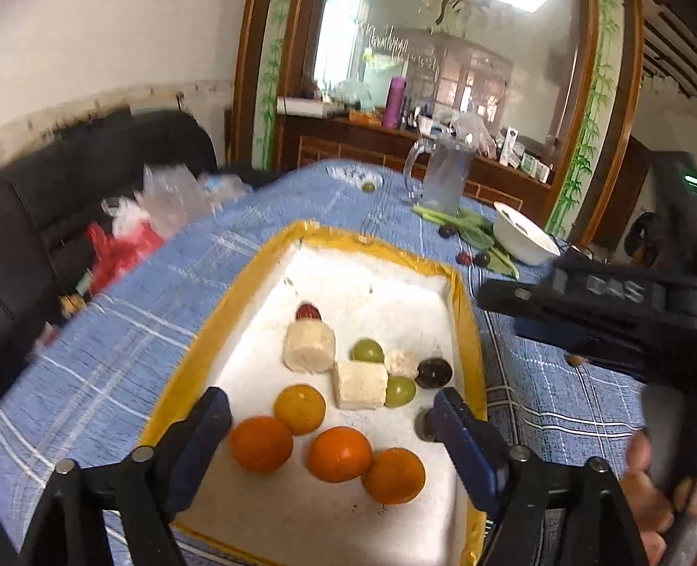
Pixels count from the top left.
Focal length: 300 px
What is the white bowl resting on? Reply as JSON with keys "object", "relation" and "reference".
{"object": "white bowl", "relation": "on", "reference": "table with blue cloth"}
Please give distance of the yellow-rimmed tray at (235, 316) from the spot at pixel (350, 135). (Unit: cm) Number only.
111.5
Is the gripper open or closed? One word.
Open
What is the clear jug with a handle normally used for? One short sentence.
It is used for holding and pouring drinks.
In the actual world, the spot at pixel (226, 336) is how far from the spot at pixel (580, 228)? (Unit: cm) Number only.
150.3
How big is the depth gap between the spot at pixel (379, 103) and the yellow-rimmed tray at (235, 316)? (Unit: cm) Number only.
103.1
